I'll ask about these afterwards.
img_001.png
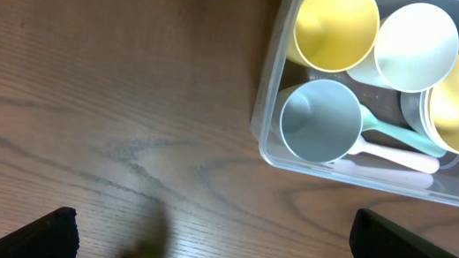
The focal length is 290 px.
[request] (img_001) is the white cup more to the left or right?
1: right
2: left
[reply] 1
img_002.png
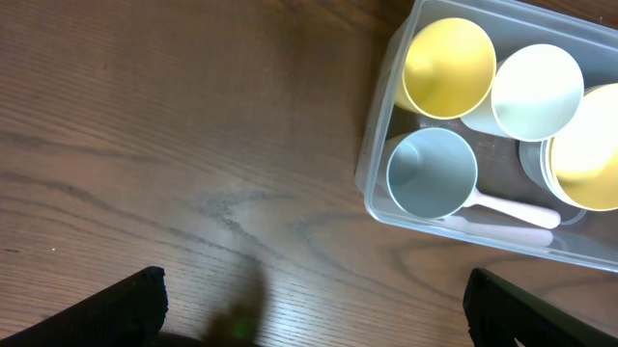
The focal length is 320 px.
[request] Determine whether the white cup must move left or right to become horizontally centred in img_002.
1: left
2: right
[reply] 1
